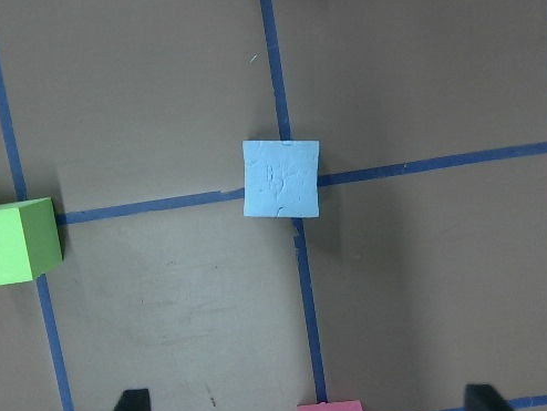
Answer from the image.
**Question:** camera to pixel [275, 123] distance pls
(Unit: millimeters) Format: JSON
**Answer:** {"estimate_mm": 452}

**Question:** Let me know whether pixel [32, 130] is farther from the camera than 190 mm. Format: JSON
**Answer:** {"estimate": true}

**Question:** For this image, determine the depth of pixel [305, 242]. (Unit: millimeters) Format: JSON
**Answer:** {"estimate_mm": 466}

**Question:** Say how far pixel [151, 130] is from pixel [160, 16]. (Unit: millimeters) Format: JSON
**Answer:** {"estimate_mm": 97}

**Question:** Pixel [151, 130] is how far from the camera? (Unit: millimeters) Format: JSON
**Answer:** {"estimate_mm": 453}

